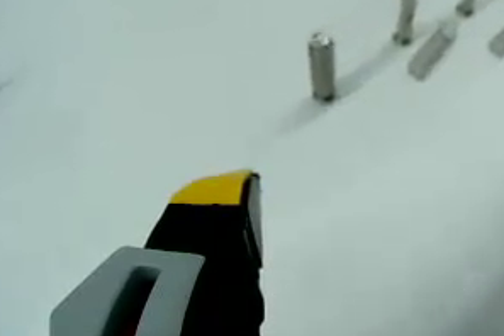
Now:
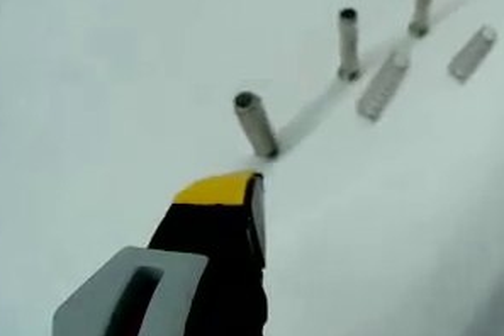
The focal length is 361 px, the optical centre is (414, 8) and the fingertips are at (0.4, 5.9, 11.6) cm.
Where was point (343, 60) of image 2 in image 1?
[399, 25]
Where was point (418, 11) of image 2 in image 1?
out of view
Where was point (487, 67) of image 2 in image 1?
out of view
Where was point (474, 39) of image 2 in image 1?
out of view
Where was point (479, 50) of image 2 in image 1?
out of view
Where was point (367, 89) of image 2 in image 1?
[417, 53]
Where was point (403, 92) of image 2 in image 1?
[448, 60]
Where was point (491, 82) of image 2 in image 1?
out of view
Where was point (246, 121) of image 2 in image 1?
[316, 58]
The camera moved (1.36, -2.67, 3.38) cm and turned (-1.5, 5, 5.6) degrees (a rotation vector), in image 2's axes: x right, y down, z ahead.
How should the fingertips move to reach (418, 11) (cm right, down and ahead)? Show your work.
Same point in image 1: out of view, so can't triangulate
Estimated depth ≈ 27.0 cm
Right of the camera = (x − centre x) × depth / focal length = (418 − 414) × 27.0 / 361 = 0.3 cm
Down from the camera = (y − centre y) × depth / focal length = (11 − 8) × 27.0 / 361 = 0.2 cm
Offset = (right, down, depth) − fingertips = (0.3, 0.2, 27.0) − (0.4, 5.9, 11.6) = (-0.1, -5.7, 15.4) cm
Would the fingertips close on that exact spot? no
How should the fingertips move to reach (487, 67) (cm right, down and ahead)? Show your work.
Same point in image 1: out of view, so can't triangulate
Estimated depth ≈ 26.9 cm
Right of the camera ≈ 5.6 cm
Down from the camera ≈ 4.4 cm
Offset = (right, down, depth) − fingertips = (5.6, 4.4, 26.9) − (0.4, 5.9, 11.6) = (5.2, -1.5, 15.3) cm
Would the fingertips close on that exact spot? no
